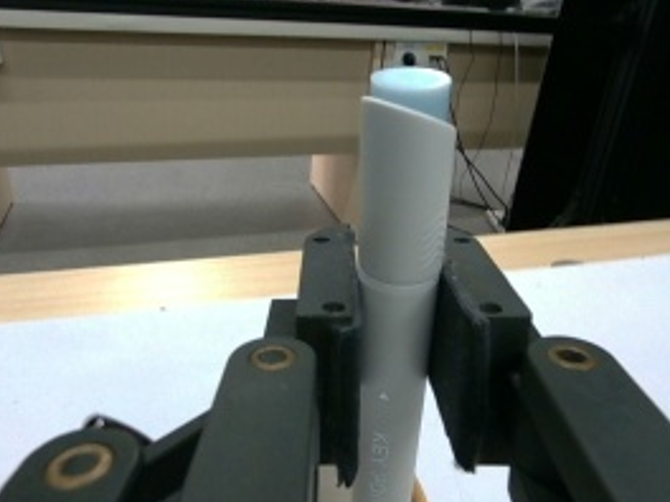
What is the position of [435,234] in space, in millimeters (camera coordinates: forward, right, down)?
(87, 16, -3)

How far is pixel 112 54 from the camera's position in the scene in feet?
4.68

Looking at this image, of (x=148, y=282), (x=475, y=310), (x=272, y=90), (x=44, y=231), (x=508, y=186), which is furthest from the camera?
(x=508, y=186)

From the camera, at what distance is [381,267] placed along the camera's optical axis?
89 mm

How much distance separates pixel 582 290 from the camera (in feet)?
1.41

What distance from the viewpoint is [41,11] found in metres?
1.25

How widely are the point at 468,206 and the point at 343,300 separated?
2105 mm

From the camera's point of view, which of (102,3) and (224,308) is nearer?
(224,308)

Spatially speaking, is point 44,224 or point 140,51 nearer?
point 140,51

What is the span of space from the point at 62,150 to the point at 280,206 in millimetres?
889

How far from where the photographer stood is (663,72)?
4.373ft

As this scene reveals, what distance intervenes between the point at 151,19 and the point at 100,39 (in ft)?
0.58

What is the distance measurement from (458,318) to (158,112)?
1.61 m

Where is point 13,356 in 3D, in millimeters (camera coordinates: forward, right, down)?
(317, -184, 60)

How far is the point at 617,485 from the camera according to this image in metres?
0.05

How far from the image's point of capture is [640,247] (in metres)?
0.56

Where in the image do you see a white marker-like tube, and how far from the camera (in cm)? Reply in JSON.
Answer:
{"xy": [402, 262], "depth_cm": 8.7}

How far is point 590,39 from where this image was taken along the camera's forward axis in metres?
1.37
